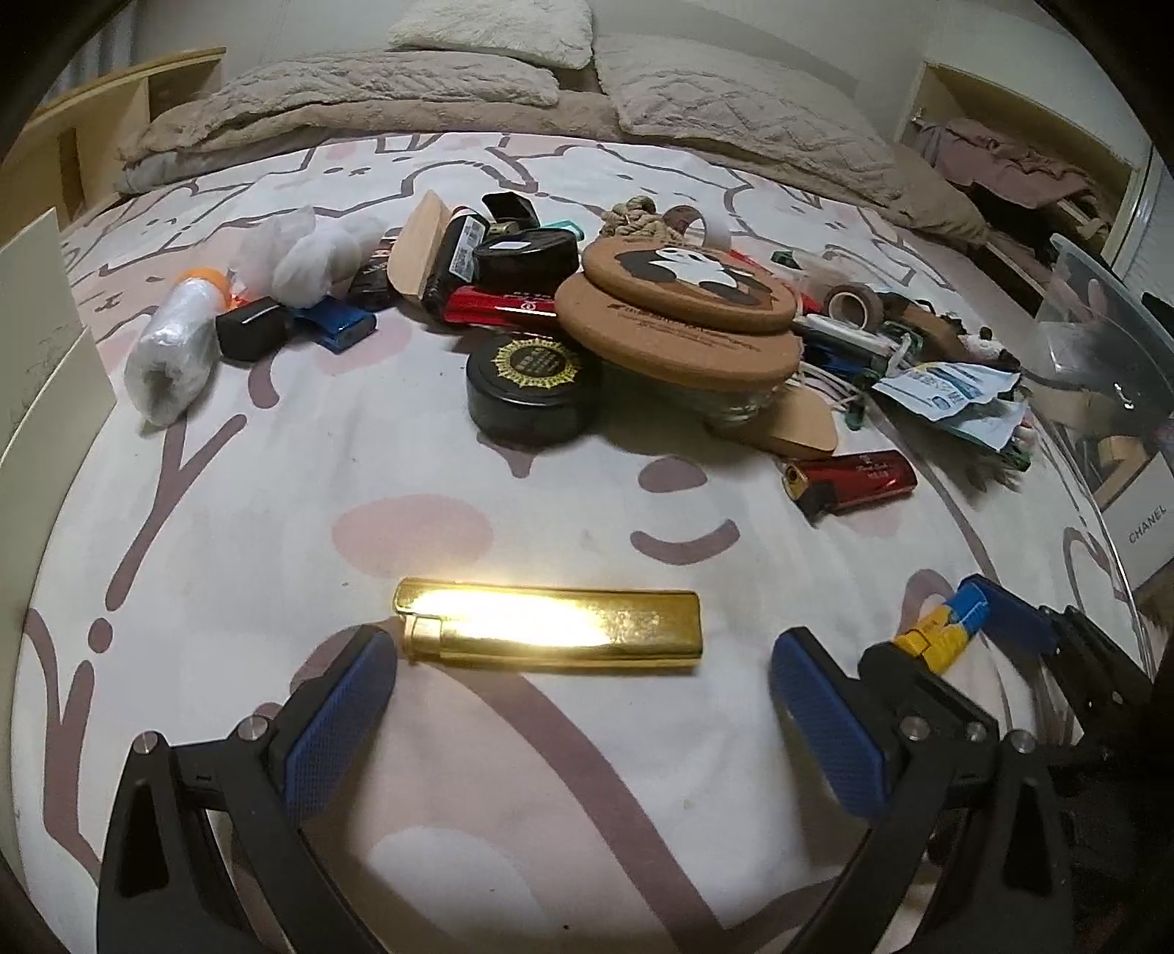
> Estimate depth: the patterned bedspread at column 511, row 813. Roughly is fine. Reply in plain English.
The depth is 3 in.
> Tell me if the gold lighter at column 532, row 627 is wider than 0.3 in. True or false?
true
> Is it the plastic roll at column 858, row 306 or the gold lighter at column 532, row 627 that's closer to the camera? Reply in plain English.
The gold lighter, by the look of it.
